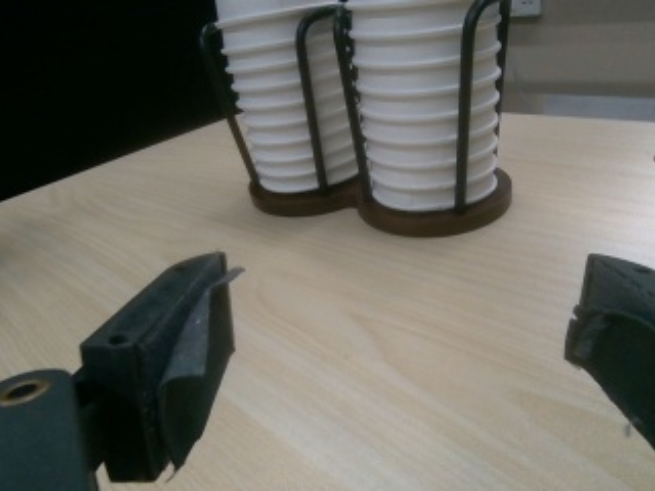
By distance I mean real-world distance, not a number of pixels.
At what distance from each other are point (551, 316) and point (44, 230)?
0.39 meters

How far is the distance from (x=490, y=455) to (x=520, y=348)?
52 mm

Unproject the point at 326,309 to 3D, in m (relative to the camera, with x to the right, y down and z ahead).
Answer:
(0.000, 0.032, 0.223)

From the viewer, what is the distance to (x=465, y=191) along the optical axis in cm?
25.4

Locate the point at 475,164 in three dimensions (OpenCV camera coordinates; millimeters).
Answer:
(88, -48, 258)

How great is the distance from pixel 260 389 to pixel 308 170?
171mm

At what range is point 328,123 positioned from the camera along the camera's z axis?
30.2cm

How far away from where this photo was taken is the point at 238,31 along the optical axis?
287mm

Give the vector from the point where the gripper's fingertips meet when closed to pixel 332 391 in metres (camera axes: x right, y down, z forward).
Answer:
(-0.015, 0.051, 0.065)

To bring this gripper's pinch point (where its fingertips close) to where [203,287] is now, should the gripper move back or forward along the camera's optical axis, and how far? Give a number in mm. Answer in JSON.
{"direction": "back", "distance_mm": 24}

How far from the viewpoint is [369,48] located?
0.795ft

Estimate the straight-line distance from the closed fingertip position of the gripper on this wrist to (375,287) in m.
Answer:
0.12

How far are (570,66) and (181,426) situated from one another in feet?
5.62

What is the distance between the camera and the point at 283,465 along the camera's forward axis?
0.15 meters

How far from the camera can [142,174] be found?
0.47 m

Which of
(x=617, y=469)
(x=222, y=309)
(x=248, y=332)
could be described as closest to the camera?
(x=222, y=309)

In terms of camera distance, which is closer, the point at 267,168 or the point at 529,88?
the point at 267,168

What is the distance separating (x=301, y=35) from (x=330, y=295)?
0.16 metres

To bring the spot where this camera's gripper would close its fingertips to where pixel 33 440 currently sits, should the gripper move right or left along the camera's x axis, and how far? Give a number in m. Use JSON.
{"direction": "left", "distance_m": 0.052}

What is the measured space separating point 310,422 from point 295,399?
13 millimetres

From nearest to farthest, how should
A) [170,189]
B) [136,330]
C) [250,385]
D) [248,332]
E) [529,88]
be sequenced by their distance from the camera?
[136,330]
[250,385]
[248,332]
[170,189]
[529,88]

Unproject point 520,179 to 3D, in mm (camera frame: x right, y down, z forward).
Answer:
(142, -49, 316)

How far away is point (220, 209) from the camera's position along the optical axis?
14.03 inches

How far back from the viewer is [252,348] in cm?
20.8

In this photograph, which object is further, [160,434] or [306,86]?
[306,86]

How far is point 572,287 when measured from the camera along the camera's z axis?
20.4cm

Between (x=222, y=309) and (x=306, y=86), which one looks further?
(x=306, y=86)
